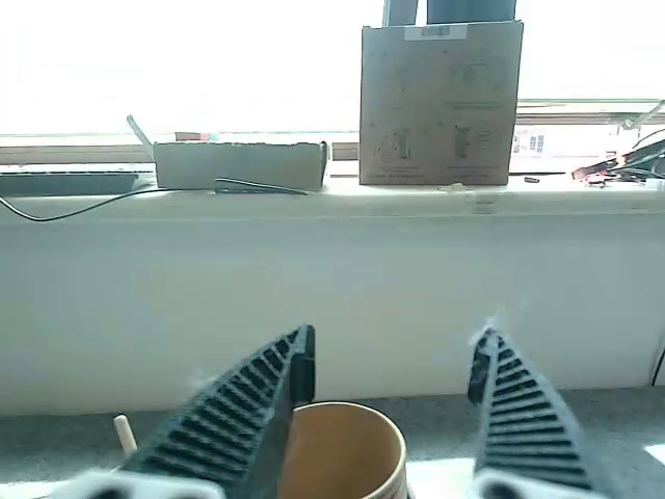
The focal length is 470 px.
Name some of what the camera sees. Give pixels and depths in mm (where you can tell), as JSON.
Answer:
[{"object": "pale label", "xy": [434, 33], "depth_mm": 542}, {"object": "cardboard box", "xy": [441, 101], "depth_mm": 562}, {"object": "window ledge", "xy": [313, 199]}]

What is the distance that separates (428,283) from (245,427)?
0.502 meters

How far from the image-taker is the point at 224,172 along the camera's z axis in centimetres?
52.2

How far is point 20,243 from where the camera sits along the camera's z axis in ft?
1.744

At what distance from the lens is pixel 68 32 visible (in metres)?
0.702

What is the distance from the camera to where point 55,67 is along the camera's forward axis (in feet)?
2.363

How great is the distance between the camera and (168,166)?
1.707 ft

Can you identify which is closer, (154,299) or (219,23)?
(154,299)

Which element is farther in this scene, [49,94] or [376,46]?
[49,94]

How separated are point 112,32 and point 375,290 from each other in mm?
554

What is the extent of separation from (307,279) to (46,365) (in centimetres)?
33.2

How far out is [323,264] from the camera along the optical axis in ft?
1.845

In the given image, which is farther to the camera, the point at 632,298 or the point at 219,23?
the point at 219,23

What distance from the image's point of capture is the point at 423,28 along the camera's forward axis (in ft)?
1.778

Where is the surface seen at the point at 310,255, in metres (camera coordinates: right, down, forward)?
(-0.041, 0.006, 0.558)

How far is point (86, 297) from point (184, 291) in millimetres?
112

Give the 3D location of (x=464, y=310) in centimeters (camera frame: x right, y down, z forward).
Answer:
(15.1, 7.6, 59.0)

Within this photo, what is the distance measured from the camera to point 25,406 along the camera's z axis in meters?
0.576
